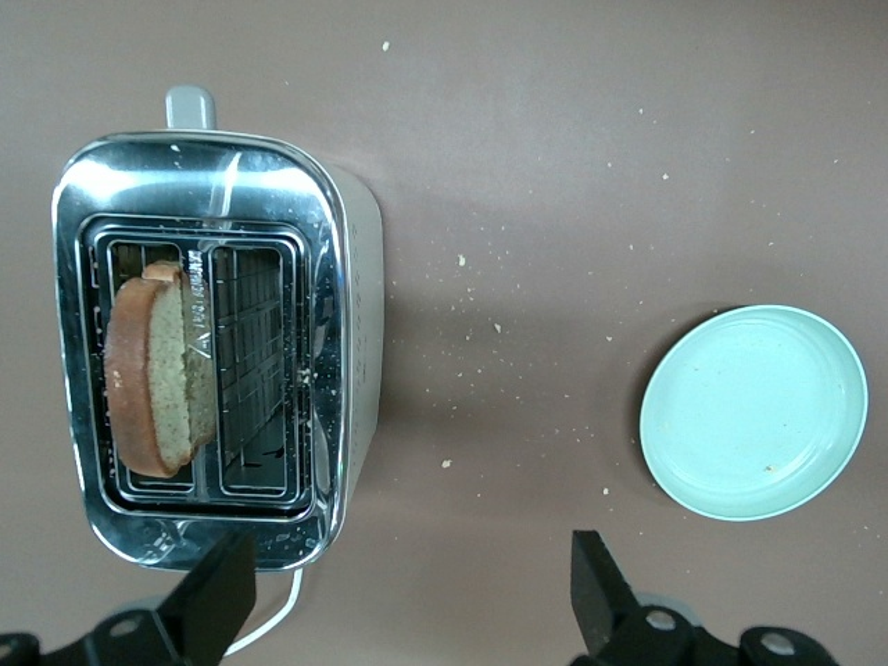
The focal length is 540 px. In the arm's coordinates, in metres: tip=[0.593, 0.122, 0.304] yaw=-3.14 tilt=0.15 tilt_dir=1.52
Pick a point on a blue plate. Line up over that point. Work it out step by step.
Blue plate: pixel (754, 408)
Going straight down, the gripper lands at: (439, 325)
Offset right in the picture ≈ 0.283 m
Offset up in the picture ≈ -0.081 m
Picture right, in the arm's axes = (cos(yaw), sin(yaw)) = (cos(-3.14), sin(-3.14)) = (-1.000, -0.002)
Picture up, in the arm's axes = (-sin(yaw), cos(yaw)) = (0.002, -1.000)
Move = offset right × picture right + offset up × picture up = 0.283 × (-1.000, -0.002) + (-0.081) × (0.002, -1.000) = (-0.283, 0.080) m
Goal = tip + move = (0.593, 0.122) + (-0.283, 0.080) = (0.310, 0.202) m
Distance to move = √((-0.283)² + 0.080²) = 0.294 m
Lined up already (within 0.02 m)? 0.294 ≥ 0.02, so no
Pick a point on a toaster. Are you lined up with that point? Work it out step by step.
Toaster: pixel (272, 232)
Going straight down, the gripper lands at: (439, 325)
Offset right in the picture ≈ -0.078 m
Offset up in the picture ≈ 0.089 m
Picture right, in the arm's axes = (cos(yaw), sin(yaw)) = (cos(-3.14), sin(-3.14)) = (-1.000, -0.002)
Picture up, in the arm's axes = (-sin(yaw), cos(yaw)) = (0.002, -1.000)
Move = offset right × picture right + offset up × picture up = -0.078 × (-1.000, -0.002) + 0.089 × (0.002, -1.000) = (0.078, -0.089) m
Goal = tip + move = (0.593, 0.122) + (0.078, -0.089) = (0.671, 0.033) m
Distance to move = √(0.078² + (-0.089)²) = 0.118 m
Lined up (within 0.02 m)? 0.118 ≥ 0.02, so no
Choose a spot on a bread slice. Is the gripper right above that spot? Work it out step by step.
Bread slice: pixel (158, 368)
Going straight down, the gripper lands at: (439, 325)
Offset right in the picture ≈ -0.127 m
Offset up in the picture ≈ 0.029 m, after correcting for the viewing angle (in raw pixels, the point is below the landing spot)
Picture right, in the arm's axes = (cos(yaw), sin(yaw)) = (cos(-3.14), sin(-3.14)) = (-1.000, -0.002)
Picture up, in the arm's axes = (-sin(yaw), cos(yaw)) = (0.002, -1.000)
Move = offset right × picture right + offset up × picture up = -0.127 × (-1.000, -0.002) + 0.029 × (0.002, -1.000) = (0.127, -0.029) m
Goal = tip + move = (0.593, 0.122) + (0.127, -0.029) = (0.720, 0.093) m
Distance to move = √(0.127² + (-0.029)²) = 0.130 m
Lined up (within 0.02 m)? 0.130 ≥ 0.02, so no
